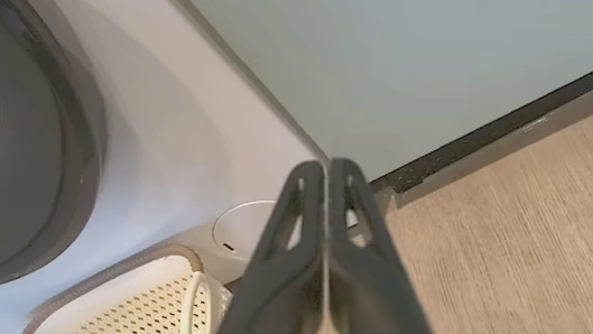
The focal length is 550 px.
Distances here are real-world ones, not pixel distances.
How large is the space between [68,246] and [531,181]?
0.472m

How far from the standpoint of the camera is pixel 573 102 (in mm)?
570

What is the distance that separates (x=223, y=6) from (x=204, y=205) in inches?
9.35

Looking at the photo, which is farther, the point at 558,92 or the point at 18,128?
the point at 558,92

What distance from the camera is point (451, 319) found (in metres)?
0.533

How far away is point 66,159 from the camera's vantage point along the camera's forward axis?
0.464 meters

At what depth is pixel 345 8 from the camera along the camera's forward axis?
42.1cm

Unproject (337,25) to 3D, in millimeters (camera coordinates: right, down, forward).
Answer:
(33, -114, 431)

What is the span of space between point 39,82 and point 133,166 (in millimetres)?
144

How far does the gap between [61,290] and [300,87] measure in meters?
0.401

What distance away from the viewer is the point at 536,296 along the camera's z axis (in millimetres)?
495

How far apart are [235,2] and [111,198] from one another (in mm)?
257

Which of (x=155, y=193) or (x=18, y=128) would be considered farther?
(x=155, y=193)

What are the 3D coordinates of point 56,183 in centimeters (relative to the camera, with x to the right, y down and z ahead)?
(-20.6, 1.4, 48.3)

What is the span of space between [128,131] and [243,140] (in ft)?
0.338

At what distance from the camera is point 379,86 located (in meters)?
0.483

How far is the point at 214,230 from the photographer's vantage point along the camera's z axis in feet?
1.998

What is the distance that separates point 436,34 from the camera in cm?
44.7

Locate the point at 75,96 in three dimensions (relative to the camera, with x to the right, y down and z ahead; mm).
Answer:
(-167, -53, 418)

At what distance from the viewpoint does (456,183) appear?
61.3cm
